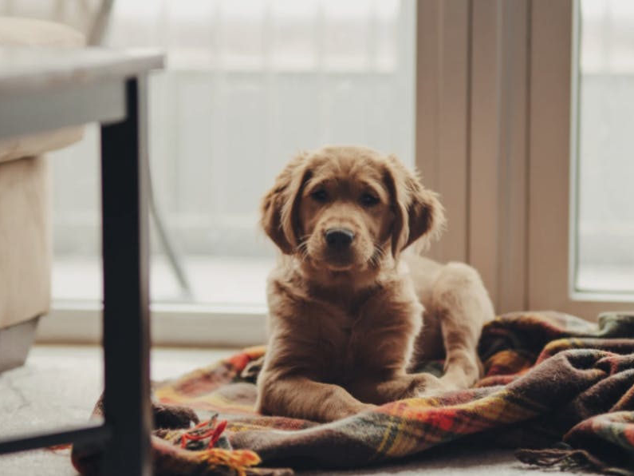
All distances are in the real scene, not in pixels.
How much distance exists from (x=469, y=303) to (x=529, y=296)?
0.40 m

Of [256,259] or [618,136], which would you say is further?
[256,259]

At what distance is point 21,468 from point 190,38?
2537 millimetres

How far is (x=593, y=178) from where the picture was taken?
2.82 metres

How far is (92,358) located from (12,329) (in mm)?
277

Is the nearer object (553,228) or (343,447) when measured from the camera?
(343,447)

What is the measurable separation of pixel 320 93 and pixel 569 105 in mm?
1492

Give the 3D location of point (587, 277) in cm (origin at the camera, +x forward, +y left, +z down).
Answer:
(282, -74, 11)

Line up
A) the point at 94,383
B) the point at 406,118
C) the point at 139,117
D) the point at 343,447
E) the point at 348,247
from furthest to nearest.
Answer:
the point at 406,118 > the point at 94,383 > the point at 348,247 > the point at 343,447 > the point at 139,117

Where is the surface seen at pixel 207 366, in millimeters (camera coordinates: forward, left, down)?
(2403, 254, 300)

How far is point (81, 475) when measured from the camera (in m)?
1.69

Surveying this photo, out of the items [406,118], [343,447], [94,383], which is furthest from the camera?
[406,118]

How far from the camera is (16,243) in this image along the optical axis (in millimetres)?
2338

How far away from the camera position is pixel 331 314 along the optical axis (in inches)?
84.7

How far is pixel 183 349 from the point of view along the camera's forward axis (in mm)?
2864

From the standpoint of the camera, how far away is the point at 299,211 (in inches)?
85.1

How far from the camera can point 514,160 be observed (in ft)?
8.98

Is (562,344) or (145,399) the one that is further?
(562,344)

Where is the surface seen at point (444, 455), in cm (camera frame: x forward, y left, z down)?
(181, -22, 38)

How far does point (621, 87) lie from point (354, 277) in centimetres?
110

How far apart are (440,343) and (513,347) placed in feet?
0.58

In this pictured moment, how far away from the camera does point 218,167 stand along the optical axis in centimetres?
420

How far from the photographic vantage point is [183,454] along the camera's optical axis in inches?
63.2
